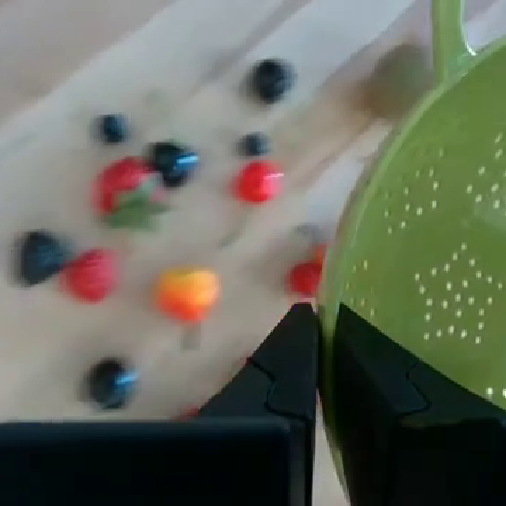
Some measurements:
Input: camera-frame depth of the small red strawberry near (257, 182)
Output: In this image, the depth of the small red strawberry near (257, 182) is roughly 0.259 m.
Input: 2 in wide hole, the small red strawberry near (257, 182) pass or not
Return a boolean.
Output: true
